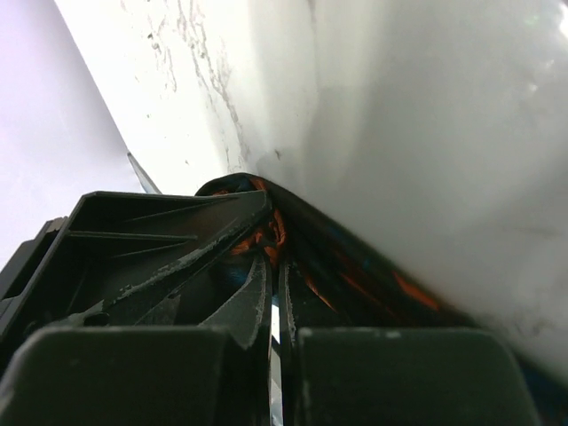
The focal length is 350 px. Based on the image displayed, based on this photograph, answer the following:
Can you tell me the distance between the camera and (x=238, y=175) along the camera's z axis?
163 mm

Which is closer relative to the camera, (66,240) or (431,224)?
(431,224)

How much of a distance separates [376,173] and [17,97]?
680mm

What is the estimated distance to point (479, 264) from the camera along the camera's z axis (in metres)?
0.08

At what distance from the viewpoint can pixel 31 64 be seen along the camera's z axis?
0.55m

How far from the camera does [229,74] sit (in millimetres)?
137

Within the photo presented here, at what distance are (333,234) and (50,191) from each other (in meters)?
0.72

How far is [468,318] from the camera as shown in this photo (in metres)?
0.09

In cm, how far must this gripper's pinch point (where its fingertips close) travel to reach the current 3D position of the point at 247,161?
5.1

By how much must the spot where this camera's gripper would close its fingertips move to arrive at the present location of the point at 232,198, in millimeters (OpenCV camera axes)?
(-20, -27, 1)

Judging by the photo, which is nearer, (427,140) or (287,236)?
(427,140)

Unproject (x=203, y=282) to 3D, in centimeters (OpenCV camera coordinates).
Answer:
(-3.8, 3.3, 16.6)

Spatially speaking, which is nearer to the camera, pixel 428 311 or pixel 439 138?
pixel 439 138

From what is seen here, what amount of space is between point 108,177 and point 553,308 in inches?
30.67

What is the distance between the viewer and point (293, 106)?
0.361 feet

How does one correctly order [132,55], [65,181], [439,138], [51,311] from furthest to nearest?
[65,181] → [132,55] → [51,311] → [439,138]

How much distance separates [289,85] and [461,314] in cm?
8.1

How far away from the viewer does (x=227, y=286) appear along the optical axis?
161 mm

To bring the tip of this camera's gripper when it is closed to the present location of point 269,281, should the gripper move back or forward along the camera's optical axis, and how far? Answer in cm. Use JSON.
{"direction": "back", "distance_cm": 3.8}

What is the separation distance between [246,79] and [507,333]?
0.368ft

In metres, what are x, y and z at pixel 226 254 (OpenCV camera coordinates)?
(-0.023, 0.017, 0.142)

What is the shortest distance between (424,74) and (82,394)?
2.82 inches

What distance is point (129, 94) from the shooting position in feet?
1.14

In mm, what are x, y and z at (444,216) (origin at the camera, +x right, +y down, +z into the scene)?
(37, 1, 80)

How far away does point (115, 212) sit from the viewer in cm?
15.3

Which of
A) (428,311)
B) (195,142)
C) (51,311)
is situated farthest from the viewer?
(195,142)

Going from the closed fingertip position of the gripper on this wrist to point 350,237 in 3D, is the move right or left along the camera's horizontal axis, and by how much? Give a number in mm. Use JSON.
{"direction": "right", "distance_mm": 25}
